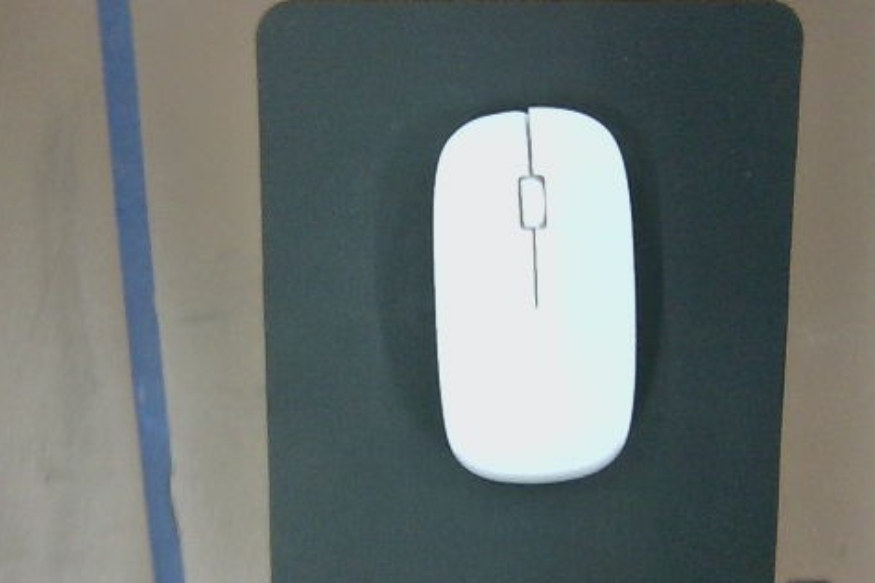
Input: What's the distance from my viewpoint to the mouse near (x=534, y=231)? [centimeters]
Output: Its depth is about 24.9cm.
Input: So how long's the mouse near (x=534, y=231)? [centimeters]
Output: My estimate is 11.3cm.
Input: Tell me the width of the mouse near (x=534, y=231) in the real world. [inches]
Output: Around 2.3in, I'd say.
